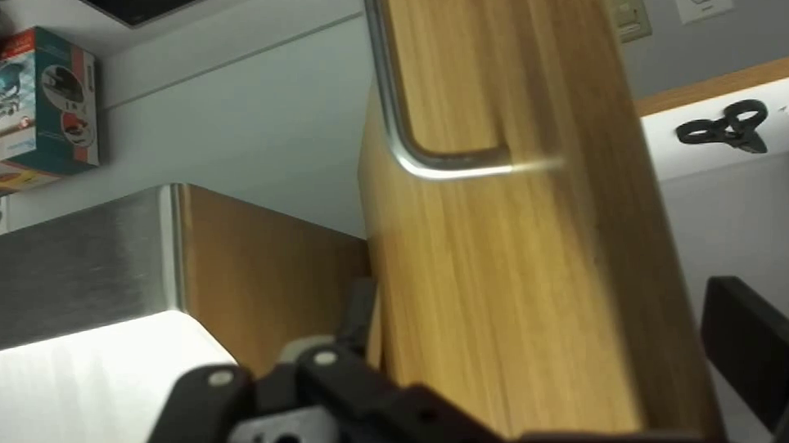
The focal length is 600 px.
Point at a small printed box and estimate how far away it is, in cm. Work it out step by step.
Location: (8, 125)
Opposite edges: (2, 59), (15, 191)
Span in the image = sqrt((15 - 2)^2 + (191 - 59)^2) = 133 px
Actual span: about 22.5 cm
Depth = focal length * actual span / span in the image = 600 * 22.5 / 133 = 101.5 cm
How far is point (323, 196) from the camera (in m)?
0.943
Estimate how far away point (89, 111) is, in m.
1.056
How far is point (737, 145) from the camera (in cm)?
62.1
